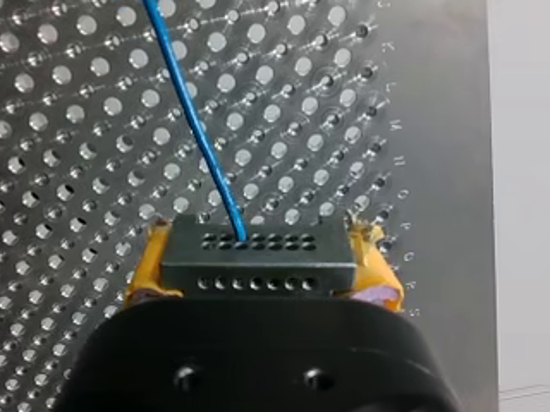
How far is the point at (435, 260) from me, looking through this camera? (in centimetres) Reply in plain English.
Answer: I'd estimate 33.6 cm.
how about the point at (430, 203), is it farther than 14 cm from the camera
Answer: Yes
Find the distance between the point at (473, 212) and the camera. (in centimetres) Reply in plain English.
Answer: Roughly 32.5 cm from the viewpoint.
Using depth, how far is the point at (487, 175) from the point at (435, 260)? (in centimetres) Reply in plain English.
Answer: approx 6.1 cm
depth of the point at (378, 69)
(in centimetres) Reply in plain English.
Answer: Estimated at 29.1 cm.
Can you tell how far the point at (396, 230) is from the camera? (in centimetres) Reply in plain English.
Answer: 32.7 cm, roughly.
